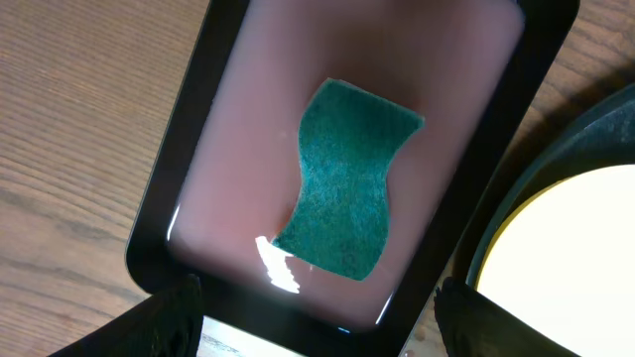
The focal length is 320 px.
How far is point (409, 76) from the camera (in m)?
0.21
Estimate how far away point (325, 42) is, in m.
0.21
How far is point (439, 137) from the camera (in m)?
0.22
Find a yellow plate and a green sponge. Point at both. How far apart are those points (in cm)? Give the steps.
Yellow plate: pixel (566, 248), depth ~ 22.8 cm
Green sponge: pixel (347, 183), depth ~ 20.1 cm
Difference in the image plane ~ 16.5 cm
Depth difference = 22.8 - 20.1 = 2.7 cm
Straight-line distance = sqrt(difference in the image plane**2 + depth difference**2) = sqrt(16.5**2 + 2.7**2) = 16.7 cm
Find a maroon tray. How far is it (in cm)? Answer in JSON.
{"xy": [248, 109], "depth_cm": 22.2}
